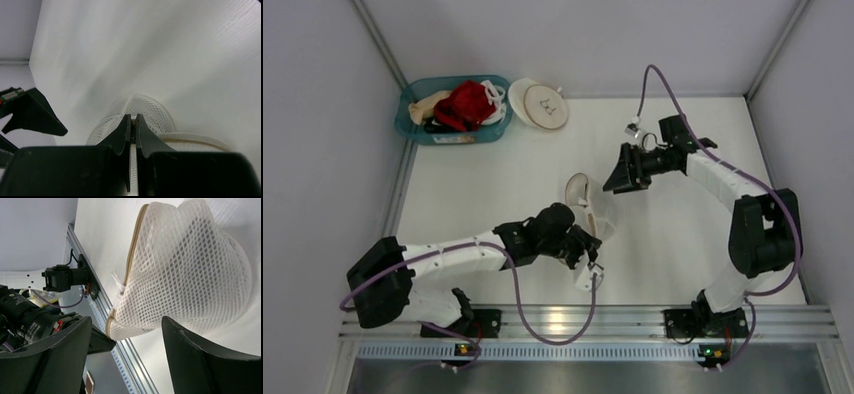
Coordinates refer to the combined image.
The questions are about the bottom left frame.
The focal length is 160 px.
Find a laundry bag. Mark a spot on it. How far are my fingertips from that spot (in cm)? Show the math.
Where the fingertips would meet: pixel (126, 319), depth ≈ 14.9 cm
Laundry bag: pixel (187, 267), depth ≈ 16.2 cm
Ahead = object depth - fingertip depth = 16.2 - 14.9 = 1.3 cm
Right of the fingertips ≈ 6.2 cm
Down from the fingertips ≈ -5.0 cm
Straight-line distance = √(ahead² + right² + down²) = √(1.3² + 6.2² + (-5.0)²) = 8.1 cm
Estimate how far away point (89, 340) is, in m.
0.138
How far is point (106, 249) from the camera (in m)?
0.467
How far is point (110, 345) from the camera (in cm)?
25.6
